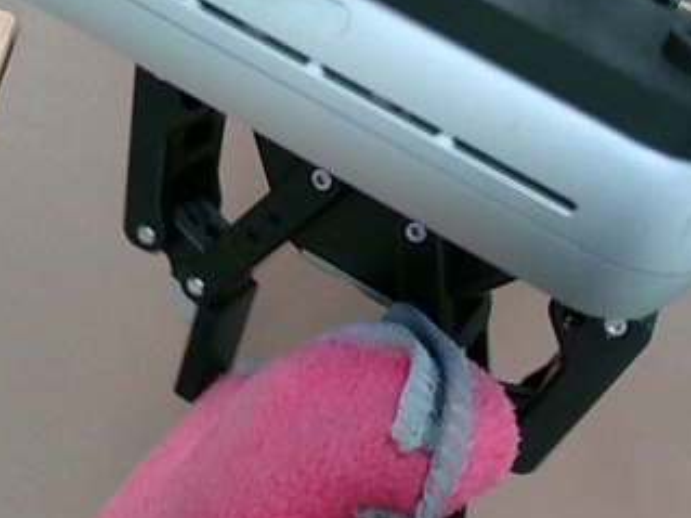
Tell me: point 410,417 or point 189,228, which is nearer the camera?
Point 410,417.
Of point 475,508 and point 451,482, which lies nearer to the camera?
Point 451,482.
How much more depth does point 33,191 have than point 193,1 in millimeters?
495 millimetres.
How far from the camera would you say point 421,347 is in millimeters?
159 millimetres.
